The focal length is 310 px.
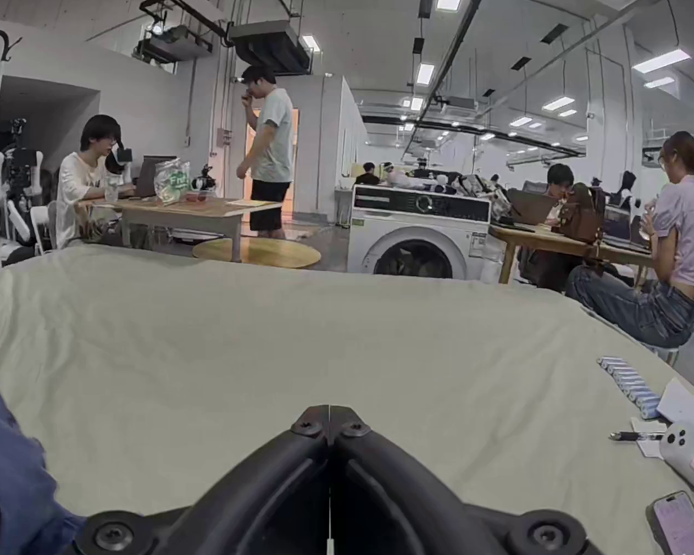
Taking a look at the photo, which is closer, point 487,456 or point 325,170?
point 487,456

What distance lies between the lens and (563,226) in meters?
1.247

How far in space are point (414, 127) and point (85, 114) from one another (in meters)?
6.944

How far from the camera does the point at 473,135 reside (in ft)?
22.870

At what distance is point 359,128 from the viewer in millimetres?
7111

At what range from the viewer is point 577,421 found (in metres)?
0.338

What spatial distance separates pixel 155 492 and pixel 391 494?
0.281 metres

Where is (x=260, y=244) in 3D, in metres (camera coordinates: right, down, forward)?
(-0.567, -0.217, 1.983)

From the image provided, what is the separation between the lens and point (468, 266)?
128.5 cm

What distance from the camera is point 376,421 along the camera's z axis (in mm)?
355

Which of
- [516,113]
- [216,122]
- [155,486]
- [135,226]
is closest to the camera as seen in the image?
[155,486]

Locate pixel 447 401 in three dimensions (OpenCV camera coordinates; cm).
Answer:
(14.0, 17.1, 39.8)

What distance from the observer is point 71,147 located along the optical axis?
3.401m

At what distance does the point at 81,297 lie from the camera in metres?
0.567

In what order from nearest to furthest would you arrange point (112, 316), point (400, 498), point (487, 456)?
1. point (400, 498)
2. point (487, 456)
3. point (112, 316)

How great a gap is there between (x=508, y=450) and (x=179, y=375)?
44.3cm

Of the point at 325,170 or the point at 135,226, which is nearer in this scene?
the point at 135,226

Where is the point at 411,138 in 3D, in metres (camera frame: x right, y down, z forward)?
(1.610, -3.361, 7.044)

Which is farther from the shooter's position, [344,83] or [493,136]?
[493,136]

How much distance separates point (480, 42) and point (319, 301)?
857.4 centimetres

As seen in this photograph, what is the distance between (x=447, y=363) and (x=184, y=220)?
107.3cm

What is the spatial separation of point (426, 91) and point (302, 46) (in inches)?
141.02

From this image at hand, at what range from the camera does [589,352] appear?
1.748 feet
